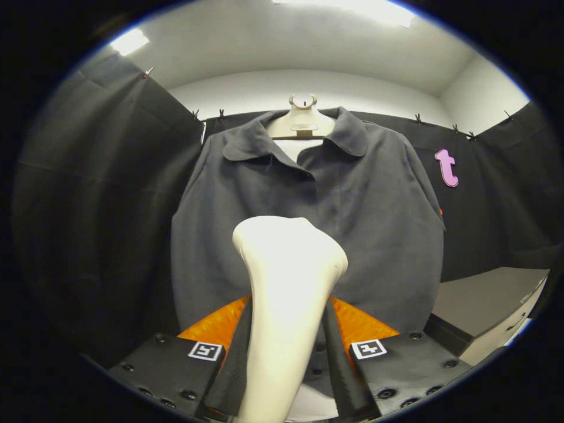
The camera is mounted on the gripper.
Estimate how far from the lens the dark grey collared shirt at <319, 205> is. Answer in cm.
28.6 cm
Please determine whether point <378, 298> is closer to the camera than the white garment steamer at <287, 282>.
nope
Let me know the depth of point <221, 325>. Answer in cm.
8.9 cm
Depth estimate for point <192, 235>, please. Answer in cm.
28.1 cm
